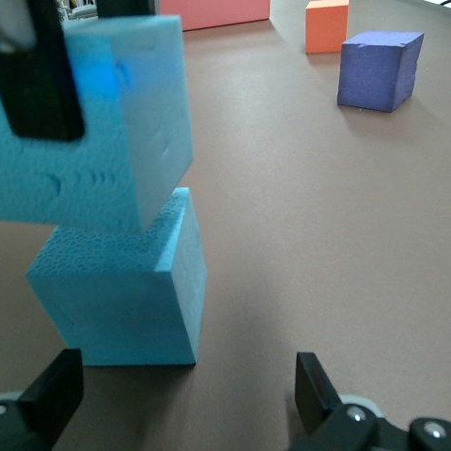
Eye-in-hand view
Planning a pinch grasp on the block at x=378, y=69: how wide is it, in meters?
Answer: 0.078 meters wide.
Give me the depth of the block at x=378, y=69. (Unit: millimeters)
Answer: Depth: 352 millimeters.
